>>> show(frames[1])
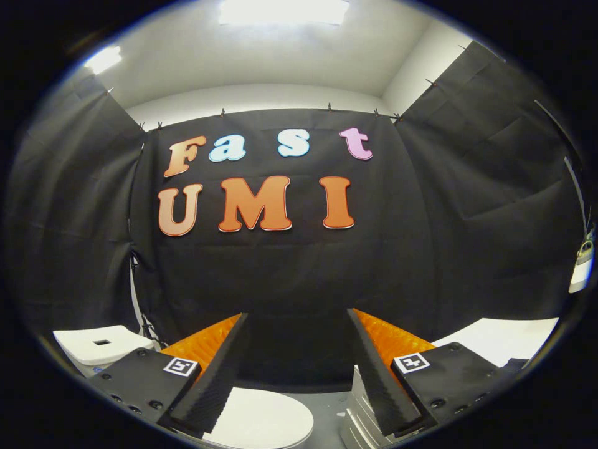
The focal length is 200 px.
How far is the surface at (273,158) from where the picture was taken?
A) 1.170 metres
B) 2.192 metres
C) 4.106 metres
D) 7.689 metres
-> A
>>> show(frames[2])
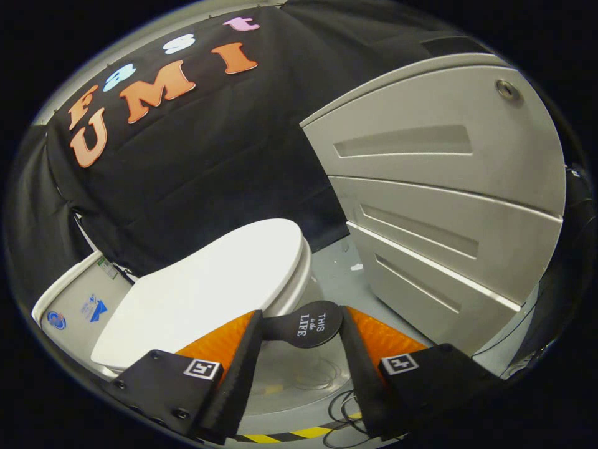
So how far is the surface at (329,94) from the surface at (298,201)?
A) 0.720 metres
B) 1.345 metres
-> A
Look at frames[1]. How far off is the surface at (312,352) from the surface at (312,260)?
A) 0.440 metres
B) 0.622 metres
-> B
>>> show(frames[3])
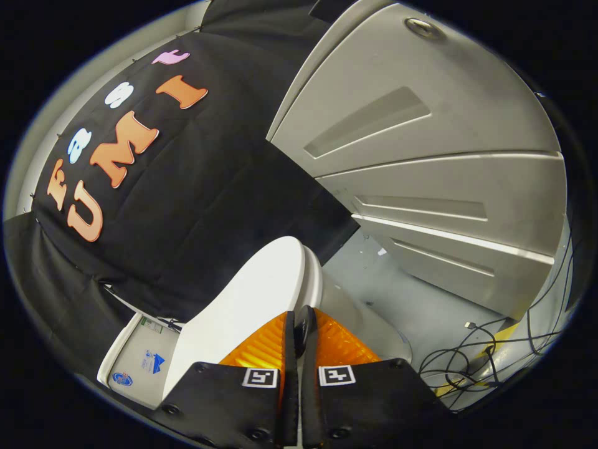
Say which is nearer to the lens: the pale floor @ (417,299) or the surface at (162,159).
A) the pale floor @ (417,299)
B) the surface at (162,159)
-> A
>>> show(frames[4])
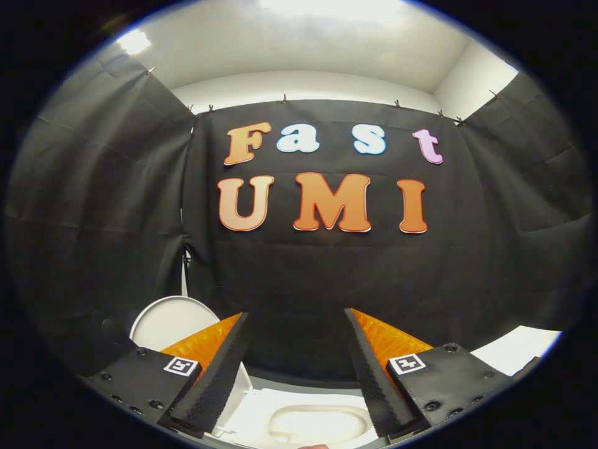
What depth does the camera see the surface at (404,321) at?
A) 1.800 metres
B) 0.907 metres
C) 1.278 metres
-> B
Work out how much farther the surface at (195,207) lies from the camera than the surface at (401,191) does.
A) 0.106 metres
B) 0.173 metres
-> B
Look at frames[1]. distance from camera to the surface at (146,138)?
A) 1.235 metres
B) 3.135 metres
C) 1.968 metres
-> A
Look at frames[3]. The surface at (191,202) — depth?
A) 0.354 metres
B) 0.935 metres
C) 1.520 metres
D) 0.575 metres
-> B
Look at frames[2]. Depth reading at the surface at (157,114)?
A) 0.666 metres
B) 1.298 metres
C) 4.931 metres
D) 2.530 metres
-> A
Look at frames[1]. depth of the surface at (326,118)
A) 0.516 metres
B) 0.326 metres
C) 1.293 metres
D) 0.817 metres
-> C
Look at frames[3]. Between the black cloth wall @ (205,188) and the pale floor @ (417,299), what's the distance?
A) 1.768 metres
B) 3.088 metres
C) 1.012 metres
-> C
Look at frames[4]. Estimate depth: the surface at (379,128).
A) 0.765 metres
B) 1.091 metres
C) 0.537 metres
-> B
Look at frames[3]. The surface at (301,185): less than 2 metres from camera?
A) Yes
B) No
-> A
